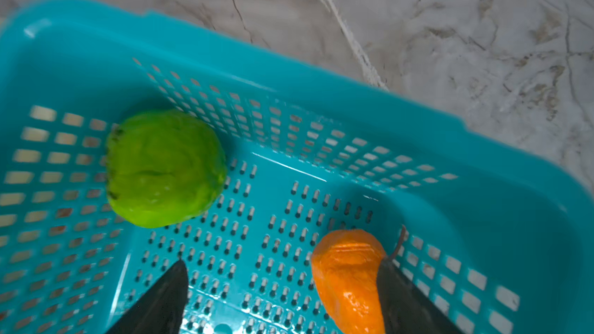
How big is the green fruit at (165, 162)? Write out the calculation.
True size ≈ 6.6 cm
Opposite edges: (163, 111), (168, 224)
Size in the image = √((168 - 163)² + (224 - 111)²) = 113 px
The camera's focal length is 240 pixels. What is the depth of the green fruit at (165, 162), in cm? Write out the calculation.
Depth = focal length · true size / size in the image = 240 · 6.6 / 113 = 14.0 cm
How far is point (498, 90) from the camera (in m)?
0.192
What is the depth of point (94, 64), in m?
0.121
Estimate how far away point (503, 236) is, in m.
0.112
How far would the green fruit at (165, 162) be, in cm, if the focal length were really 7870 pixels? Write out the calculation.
Depth = focal length · true size / size in the image = 7870 · 6.6 / 113 = 459.7 cm
